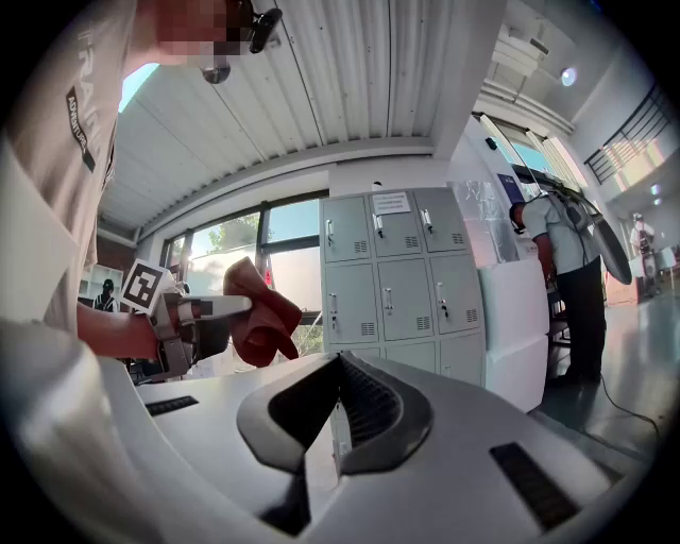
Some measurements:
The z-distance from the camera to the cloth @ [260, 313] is 21 centimeters.
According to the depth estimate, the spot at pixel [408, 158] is 152 centimeters from the camera.
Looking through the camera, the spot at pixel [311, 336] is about 154 centimeters away.
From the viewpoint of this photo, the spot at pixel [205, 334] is 19 centimeters away.
